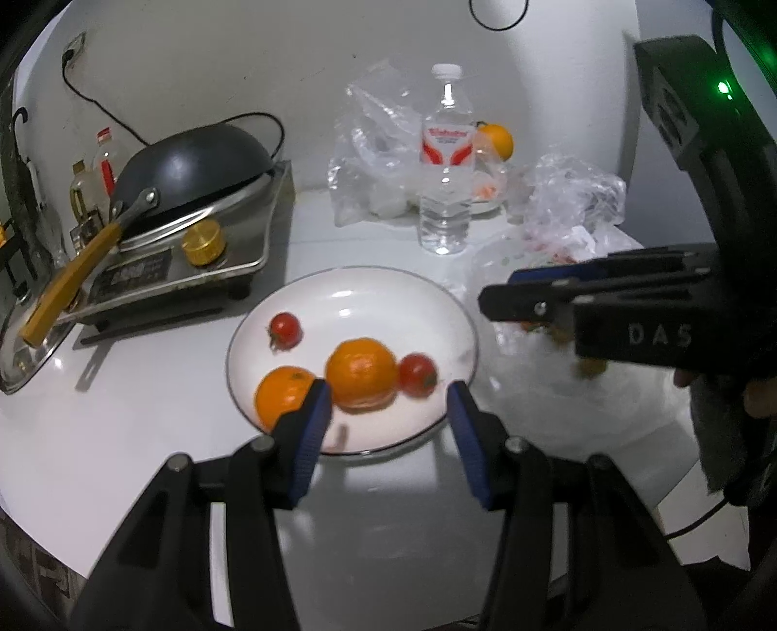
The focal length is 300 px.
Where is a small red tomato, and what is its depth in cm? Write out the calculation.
Location: (285, 329)
Opposite edges: (281, 312), (289, 349)
Size in pixels = sqrt((289 - 281)^2 + (349 - 312)^2) = 38 px
Actual size: about 2.9 cm
Depth = focal length * actual size / size in pixels = 300 * 2.9 / 38 = 22.9 cm
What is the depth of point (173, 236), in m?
0.255
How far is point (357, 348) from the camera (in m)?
0.167
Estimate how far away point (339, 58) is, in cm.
43.7
